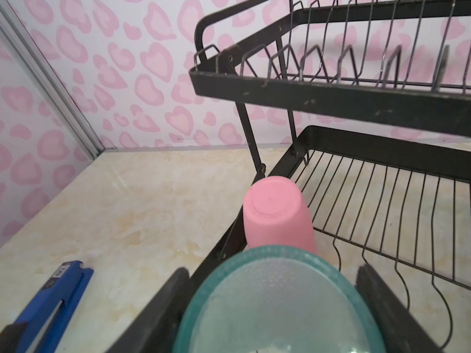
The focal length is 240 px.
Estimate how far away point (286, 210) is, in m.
0.223
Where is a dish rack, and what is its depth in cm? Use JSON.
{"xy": [404, 201], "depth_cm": 34.7}
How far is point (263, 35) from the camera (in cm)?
25.9
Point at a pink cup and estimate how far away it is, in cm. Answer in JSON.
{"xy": [278, 222], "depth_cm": 21.6}
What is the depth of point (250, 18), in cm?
41.8
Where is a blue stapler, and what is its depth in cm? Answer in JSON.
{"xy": [30, 338], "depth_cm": 26.8}
